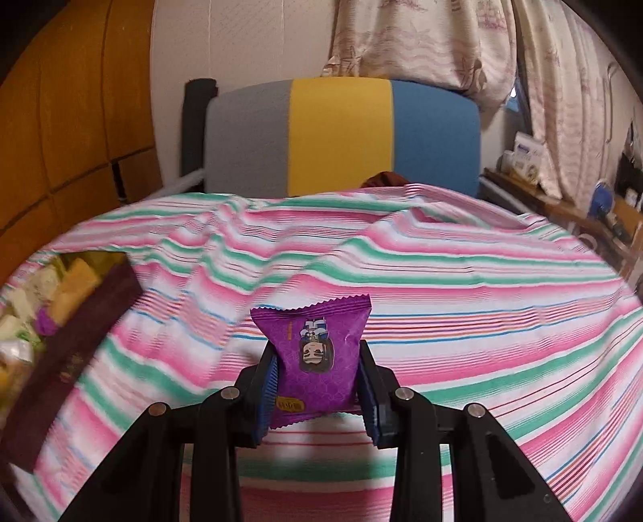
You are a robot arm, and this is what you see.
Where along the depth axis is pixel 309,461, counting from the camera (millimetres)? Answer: 112 mm
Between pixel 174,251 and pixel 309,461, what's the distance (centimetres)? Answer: 29.8 cm
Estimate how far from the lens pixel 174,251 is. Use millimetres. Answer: 296 mm
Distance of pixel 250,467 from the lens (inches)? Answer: 4.2 in
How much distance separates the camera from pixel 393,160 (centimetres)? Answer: 78.1 cm
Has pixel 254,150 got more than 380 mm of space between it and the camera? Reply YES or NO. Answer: YES
